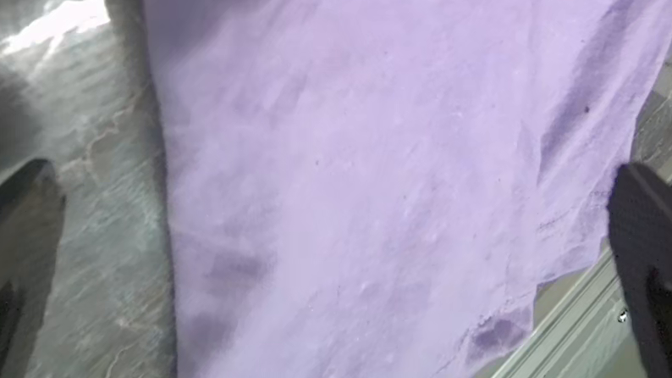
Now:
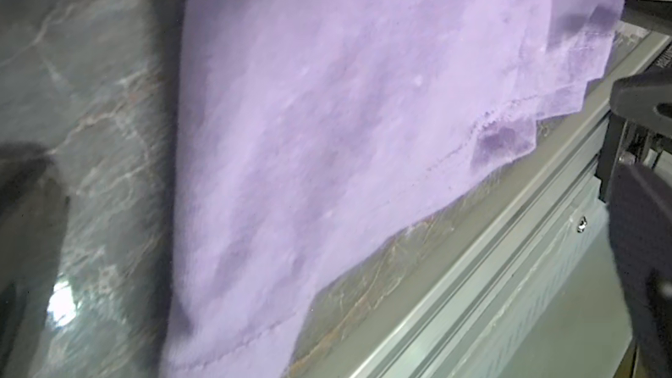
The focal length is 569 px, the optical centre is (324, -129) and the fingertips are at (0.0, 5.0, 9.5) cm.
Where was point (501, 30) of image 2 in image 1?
[483, 266]
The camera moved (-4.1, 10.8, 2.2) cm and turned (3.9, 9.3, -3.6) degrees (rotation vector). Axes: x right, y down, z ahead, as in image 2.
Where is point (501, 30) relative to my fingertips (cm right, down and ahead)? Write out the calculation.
In image 1: (483, 266)
Lens distortion: small
Without the rotation = (483, 266) rotated by (-3.9, -9.3, 3.6) degrees = (366, 320)
Shift in y = 320 − 30 = 290 px
Pixels from centre = 320 − (-129) = 449 px
Depth = (focal length × move down − pixels from centre × move ahead) / shift = (569 × 10.8 − 449 × 2.2) / 290 = (6145.2 − 987.8) / 290 = 5157.4 / 290 = 17.8 cm
Right of the camera ≈ 5.5 cm
Down from the camera ≈ 4.7 cm
Offset = (right, down, depth) − fingertips = (5.5, 4.7, 17.8) − (0.0, 5.0, 9.5) = (5.5, -0.3, 8.3) cm
Between the fingers? no
